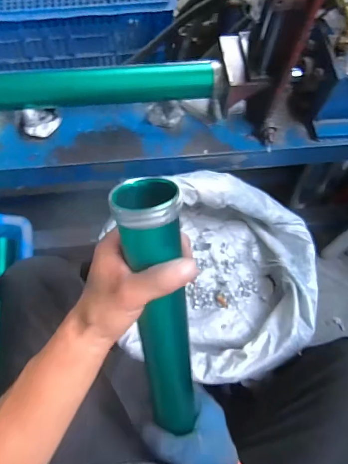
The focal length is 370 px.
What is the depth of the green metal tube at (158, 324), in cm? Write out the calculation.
Opposite edges: (143, 177), (164, 429)
Actual size: about 25.2 cm
Size in pixels = sqrt((164 - 143)^2 + (429 - 177)^2) = 253 px
Depth = focal length * actual size / size in pixels = 370 * 25.2 / 253 = 36.9 cm
